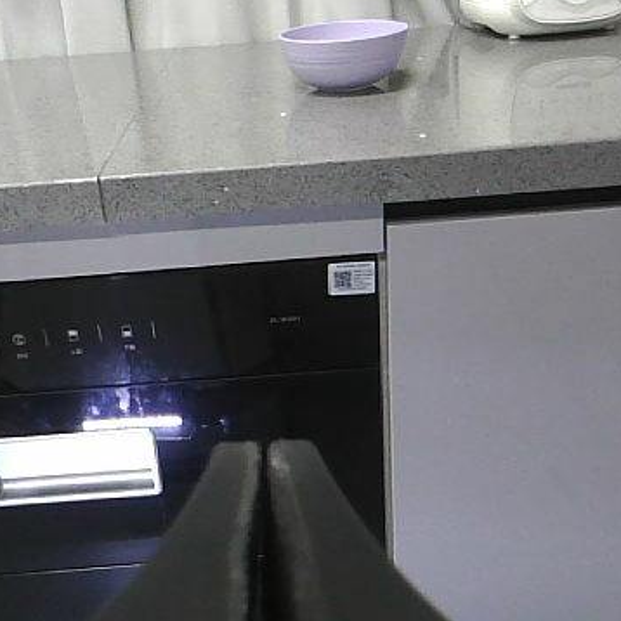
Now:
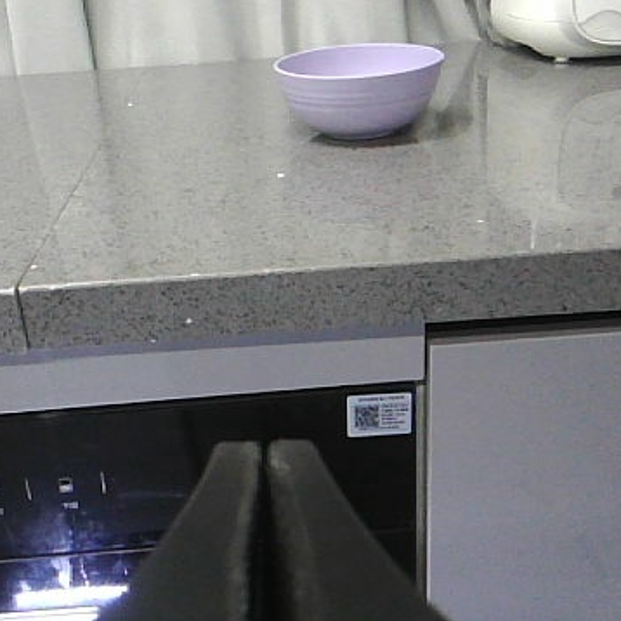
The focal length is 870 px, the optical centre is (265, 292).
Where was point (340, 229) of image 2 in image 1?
[323, 143]
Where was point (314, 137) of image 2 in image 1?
[310, 92]
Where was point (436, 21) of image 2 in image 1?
[417, 10]
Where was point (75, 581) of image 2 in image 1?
[132, 407]
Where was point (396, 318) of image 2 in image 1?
[360, 199]
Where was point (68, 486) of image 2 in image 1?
[128, 332]
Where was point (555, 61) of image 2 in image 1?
[509, 38]
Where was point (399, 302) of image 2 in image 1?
[363, 188]
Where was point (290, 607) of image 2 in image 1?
on the gripper
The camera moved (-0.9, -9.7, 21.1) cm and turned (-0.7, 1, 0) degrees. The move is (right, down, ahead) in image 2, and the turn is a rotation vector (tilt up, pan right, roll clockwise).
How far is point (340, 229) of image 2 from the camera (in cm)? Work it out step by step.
In image 1: (323, 143)
Lens distortion: small
Without the rotation = (323, 143) rotated by (0.7, -1, 0) degrees = (308, 132)
Disparity in y = 132 - 229 = -97 px
Pixels from centre = 132 - 292 = -160 px
Depth = (focal length * move down - pixels from centre * move ahead) / disparity = (870 * (-9.7) - (-160) * 21.1) / (-97) = (-8439 - (-3376)) / (-97) = -5063 / (-97) = 52.2 cm
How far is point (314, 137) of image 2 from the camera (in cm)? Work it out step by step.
In image 1: (310, 92)
Lens distortion: small
Without the rotation = (310, 92) rotated by (0.7, -1, 0) degrees = (295, 81)
Disparity in y = 81 - 137 = -56 px
Pixels from centre = 81 - 292 = -211 px
Depth = (focal length * move down - pixels from centre * move ahead) / disparity = (870 * (-9.7) - (-211) * 21.1) / (-56) = (-8439 - (-4452.1)) / (-56) = -3986.9 / (-56) = 71.2 cm
